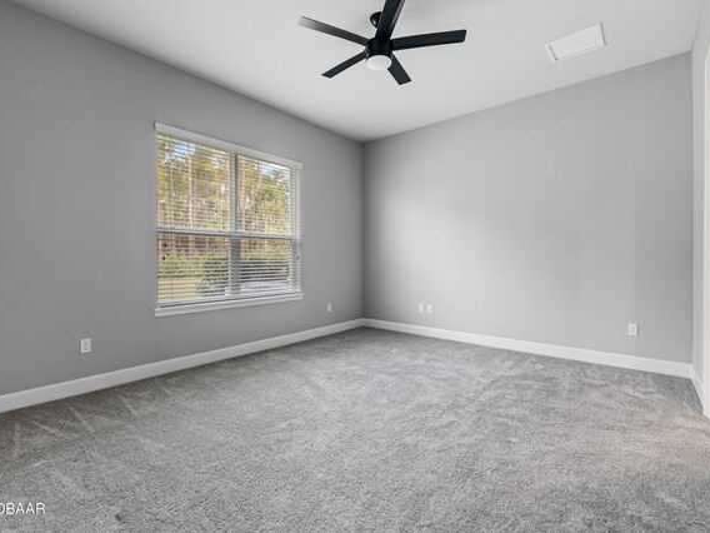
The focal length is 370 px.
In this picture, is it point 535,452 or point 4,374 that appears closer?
point 535,452

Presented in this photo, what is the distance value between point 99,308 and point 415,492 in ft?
9.57

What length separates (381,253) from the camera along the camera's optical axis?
233 inches

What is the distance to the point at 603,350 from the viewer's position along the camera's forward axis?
156 inches

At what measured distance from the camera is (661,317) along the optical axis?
12.0 feet

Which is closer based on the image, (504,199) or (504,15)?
(504,15)

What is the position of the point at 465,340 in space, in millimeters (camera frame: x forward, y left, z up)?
(4973, -1470, -992)

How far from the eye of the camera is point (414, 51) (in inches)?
134

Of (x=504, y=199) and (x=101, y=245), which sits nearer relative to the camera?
(x=101, y=245)

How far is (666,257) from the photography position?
11.9 ft

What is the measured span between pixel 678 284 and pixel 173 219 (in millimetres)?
4900

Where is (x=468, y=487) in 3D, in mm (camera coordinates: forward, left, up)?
(1838, -555, -1087)

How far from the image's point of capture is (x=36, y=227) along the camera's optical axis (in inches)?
110

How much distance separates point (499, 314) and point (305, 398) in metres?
2.83

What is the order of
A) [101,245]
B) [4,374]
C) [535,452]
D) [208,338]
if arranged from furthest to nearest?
[208,338], [101,245], [4,374], [535,452]

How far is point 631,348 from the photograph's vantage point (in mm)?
3806

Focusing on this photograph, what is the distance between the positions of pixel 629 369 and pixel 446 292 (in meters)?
2.15

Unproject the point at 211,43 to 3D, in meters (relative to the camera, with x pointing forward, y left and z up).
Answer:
(3.23, 1.27, 1.97)

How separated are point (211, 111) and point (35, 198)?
188 centimetres

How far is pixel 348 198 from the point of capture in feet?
19.1

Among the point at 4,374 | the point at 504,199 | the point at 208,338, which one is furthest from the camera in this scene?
the point at 504,199

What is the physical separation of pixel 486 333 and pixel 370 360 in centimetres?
168

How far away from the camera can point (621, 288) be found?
12.6 ft
